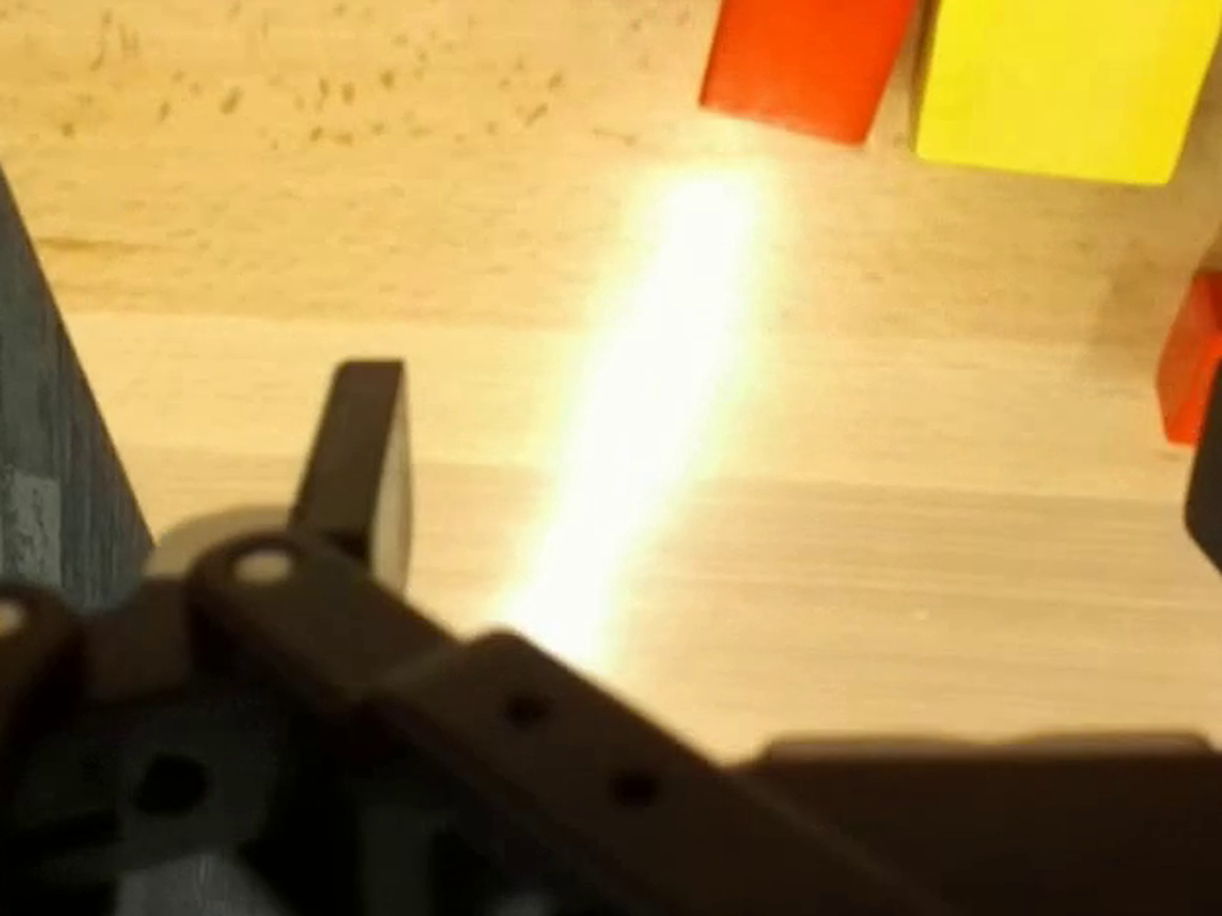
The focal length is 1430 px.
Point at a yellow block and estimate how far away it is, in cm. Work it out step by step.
Position in the image: (1082, 6)
Endpoints: (931, 34), (1207, 66)
Apparent size = √((1207 - 931)² + (66 - 34)²) = 278 px
Physical size ≈ 4.0 cm
Depth = focal length · physical size / apparent size = 1430 · 4.0 / 278 = 20.6 cm
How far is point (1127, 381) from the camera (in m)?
0.287
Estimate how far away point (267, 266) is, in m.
0.308
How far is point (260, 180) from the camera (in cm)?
29.4
